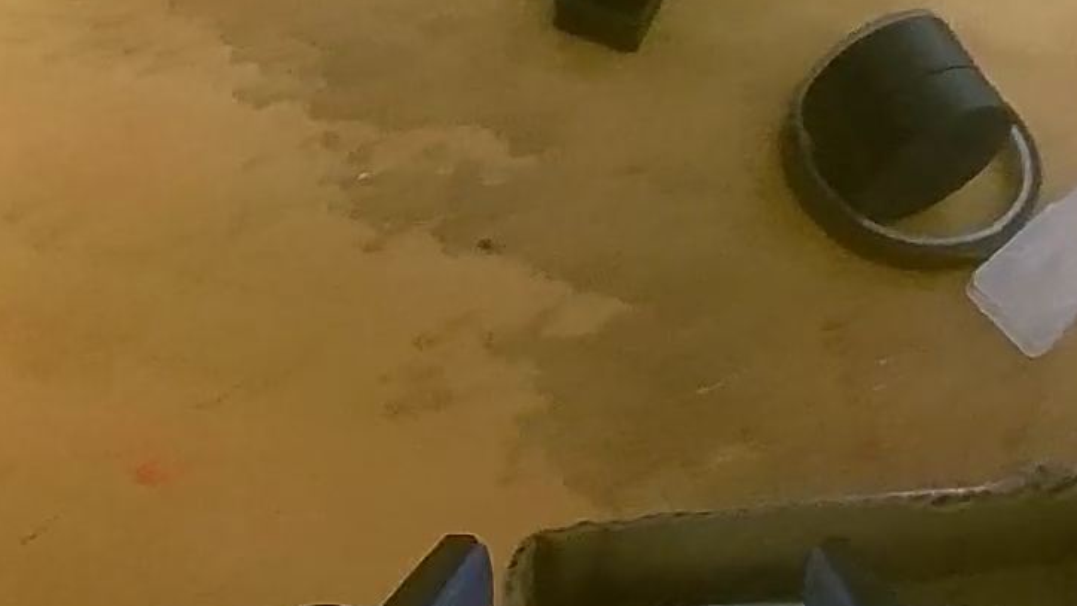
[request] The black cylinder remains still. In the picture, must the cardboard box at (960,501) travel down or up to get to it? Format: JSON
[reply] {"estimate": "up"}
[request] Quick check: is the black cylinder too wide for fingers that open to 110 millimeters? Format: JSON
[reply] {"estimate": false}
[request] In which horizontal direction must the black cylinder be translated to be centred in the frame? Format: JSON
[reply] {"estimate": "left"}
